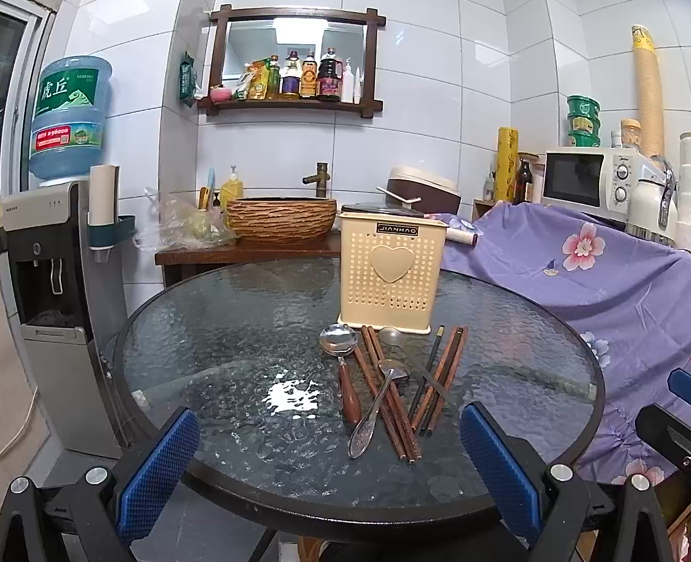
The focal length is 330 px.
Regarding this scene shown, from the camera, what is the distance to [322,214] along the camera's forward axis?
3.377ft

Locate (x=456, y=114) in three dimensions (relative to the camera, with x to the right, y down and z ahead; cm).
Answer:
(53.0, -80.4, 133.9)

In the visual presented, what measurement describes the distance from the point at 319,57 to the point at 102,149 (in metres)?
0.938

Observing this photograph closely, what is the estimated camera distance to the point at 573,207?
937mm

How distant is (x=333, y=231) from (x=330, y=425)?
1.067 meters

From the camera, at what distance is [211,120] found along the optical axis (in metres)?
1.203

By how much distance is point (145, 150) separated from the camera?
2.767ft

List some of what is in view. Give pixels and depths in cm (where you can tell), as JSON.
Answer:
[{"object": "wooden handle", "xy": [341, 365], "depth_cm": 34.4}, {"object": "round textured-glass table", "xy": [237, 338]}, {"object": "all-steel spoon", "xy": [375, 407], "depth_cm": 27.3}, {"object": "water dispenser", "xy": [53, 275]}, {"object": "woven brown basin", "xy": [281, 218], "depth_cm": 95.5}]

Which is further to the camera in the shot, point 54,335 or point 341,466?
point 54,335

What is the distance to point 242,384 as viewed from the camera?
0.307 m

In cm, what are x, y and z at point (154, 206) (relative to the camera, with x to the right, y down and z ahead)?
(-60.7, -25.4, 89.6)

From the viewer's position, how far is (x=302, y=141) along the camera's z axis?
1.295m

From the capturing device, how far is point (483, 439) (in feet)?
0.284

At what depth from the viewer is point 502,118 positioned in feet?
4.478

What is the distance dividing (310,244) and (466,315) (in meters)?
0.621

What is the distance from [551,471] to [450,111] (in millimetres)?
1599

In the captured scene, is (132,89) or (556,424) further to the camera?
(132,89)

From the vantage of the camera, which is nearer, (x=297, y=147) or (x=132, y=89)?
(x=132, y=89)
